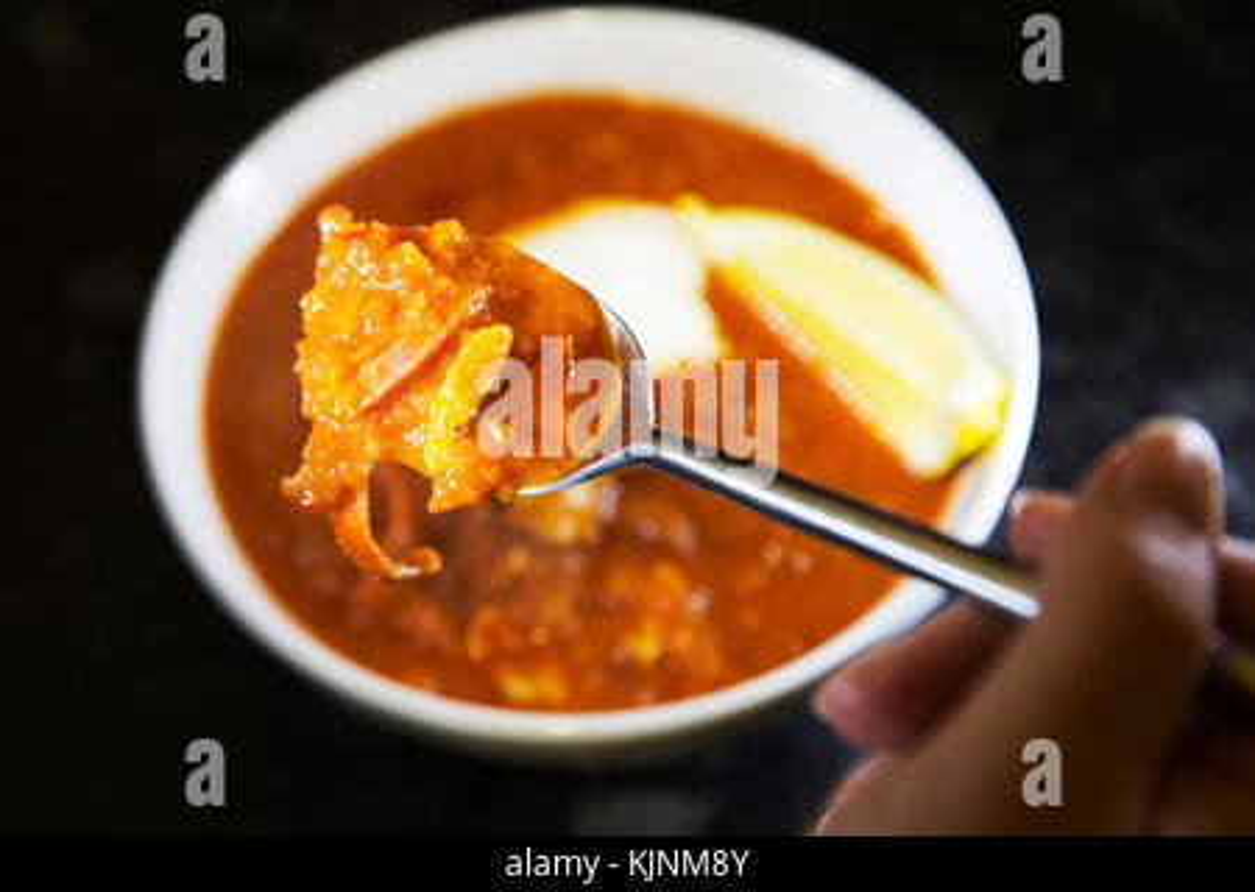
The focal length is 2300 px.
**Question:** Width across the lemon slice at (863, 330), please.
1. 5.0cm 2. 2.4cm 3. 0.5cm 4. 1.1cm
**Answer:** 2

**Question:** Work out whether the lemon slice at (863, 330) or the food on spoon at (428, 369) is the more distant one.
1. the lemon slice 2. the food on spoon
**Answer:** 1

**Question:** In the real world, how long is the lemon slice at (863, 330)?
1. 6.8cm 2. 1.6cm 3. 3.3cm 4. 0.8cm
**Answer:** 1

**Question:** Find the true width of the food on spoon at (428, 369).
1. 2.1cm 2. 4.4cm 3. 19.4cm 4. 9.2cm
**Answer:** 2

